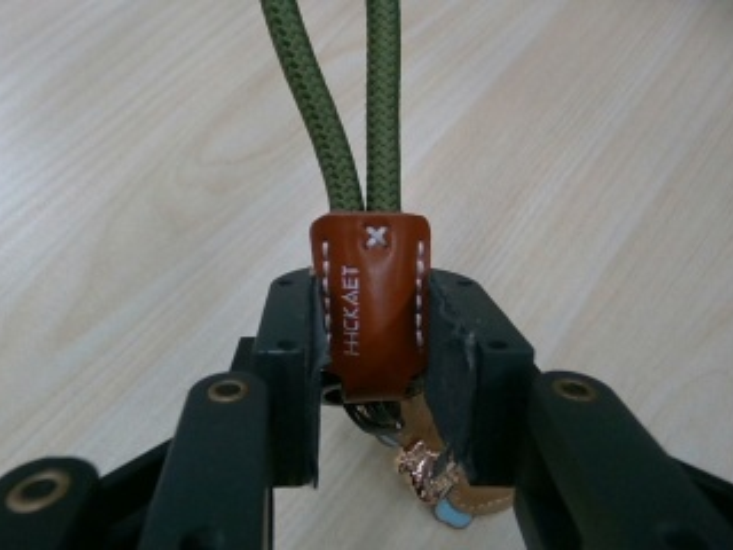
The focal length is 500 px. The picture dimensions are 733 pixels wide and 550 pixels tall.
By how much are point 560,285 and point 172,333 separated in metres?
0.138

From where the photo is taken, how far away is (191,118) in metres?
0.210

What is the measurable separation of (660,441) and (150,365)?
166 mm

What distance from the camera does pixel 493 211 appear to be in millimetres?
195

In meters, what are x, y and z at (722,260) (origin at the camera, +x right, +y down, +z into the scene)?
(0.129, -0.005, 0.189)

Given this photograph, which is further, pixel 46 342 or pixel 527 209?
pixel 527 209

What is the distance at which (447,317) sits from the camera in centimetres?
8.3

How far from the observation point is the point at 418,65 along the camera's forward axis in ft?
0.743

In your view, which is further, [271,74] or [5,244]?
[271,74]

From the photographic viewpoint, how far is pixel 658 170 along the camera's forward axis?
206 mm

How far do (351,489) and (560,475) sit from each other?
102 mm

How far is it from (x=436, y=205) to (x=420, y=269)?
0.109 metres

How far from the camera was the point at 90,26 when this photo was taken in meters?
0.233

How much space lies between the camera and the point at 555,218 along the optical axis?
19.5cm

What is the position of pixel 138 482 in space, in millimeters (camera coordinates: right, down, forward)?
(-31, 28, 65)

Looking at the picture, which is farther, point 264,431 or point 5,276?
point 5,276

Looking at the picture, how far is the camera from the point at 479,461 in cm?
7.7
